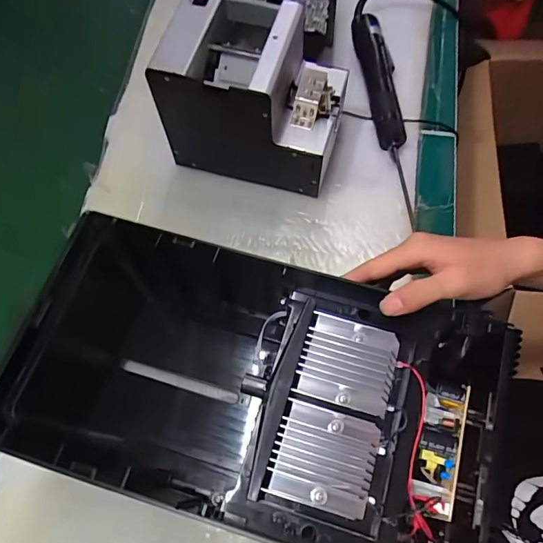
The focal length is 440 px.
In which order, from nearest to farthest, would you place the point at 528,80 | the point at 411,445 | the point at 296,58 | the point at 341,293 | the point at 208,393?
the point at 411,445 < the point at 341,293 < the point at 208,393 < the point at 296,58 < the point at 528,80

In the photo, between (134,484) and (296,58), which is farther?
(296,58)

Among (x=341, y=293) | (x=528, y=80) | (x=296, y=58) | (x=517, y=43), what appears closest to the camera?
(x=341, y=293)

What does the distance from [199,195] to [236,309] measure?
0.18 metres

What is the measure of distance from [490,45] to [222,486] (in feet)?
4.30

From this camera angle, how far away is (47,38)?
1.38 m

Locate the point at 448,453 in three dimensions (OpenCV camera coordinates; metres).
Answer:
(0.134, 0.137, 0.317)

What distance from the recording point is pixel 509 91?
110.7 cm

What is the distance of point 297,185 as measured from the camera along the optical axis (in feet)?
1.71

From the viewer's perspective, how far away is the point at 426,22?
692 mm

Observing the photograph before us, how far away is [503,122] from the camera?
3.891 feet

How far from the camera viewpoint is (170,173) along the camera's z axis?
1.837ft

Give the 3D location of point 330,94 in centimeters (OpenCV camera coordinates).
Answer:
(6.5, -19.1, 49.2)

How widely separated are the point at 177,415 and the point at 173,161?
1.004ft

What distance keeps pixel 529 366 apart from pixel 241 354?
2.191ft

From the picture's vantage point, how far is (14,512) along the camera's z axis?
38.5 cm

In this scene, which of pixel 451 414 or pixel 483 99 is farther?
pixel 483 99

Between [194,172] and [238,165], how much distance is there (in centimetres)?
6.5

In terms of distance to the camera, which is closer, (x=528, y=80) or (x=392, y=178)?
(x=392, y=178)

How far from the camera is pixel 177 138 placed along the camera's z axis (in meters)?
0.51

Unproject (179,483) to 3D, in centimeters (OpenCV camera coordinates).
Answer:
(-8.4, 19.1, 38.3)

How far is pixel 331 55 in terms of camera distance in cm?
60.3

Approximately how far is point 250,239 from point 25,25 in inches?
51.21
